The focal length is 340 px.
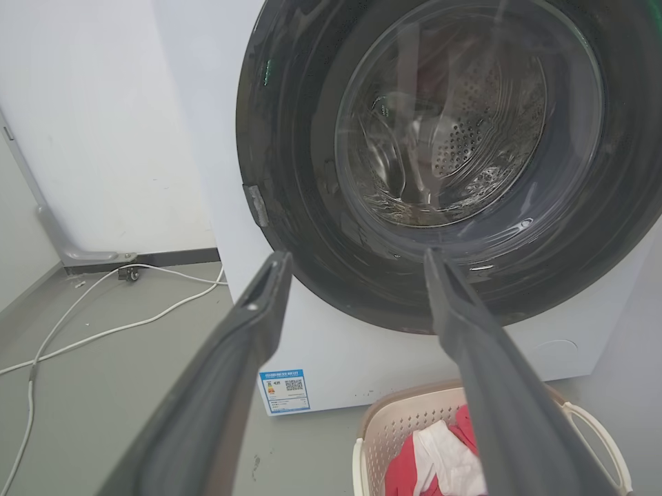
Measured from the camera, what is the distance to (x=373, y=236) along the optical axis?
440 mm

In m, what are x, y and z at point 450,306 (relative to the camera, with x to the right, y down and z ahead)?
(0.028, 0.014, 0.077)

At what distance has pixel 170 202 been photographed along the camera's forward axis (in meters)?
1.072

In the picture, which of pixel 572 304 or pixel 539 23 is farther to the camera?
pixel 572 304

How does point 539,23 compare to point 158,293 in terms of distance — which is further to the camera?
point 158,293

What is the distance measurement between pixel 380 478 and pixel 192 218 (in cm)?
90.9

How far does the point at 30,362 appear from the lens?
868 millimetres

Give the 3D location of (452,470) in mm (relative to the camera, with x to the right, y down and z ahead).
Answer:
(166, 307, 452)

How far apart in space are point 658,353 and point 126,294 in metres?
1.378

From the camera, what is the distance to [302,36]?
0.301 meters

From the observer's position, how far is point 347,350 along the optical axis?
537 millimetres

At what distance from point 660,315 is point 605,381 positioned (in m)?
0.285

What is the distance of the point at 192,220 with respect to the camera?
1.104m

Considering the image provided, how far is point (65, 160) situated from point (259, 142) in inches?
36.22

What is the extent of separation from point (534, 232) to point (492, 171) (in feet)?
0.325

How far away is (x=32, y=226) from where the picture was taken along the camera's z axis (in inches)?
40.35

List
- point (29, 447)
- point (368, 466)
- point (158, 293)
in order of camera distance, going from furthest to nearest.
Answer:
1. point (158, 293)
2. point (29, 447)
3. point (368, 466)

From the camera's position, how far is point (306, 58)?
0.314m

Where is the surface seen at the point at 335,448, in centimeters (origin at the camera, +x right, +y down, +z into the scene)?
(0.8, 34.3, 58.5)

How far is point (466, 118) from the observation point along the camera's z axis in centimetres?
39.9

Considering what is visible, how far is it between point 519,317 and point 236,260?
0.391m

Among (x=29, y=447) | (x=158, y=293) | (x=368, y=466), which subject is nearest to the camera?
(x=368, y=466)

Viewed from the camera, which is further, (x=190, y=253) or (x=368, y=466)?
(x=190, y=253)
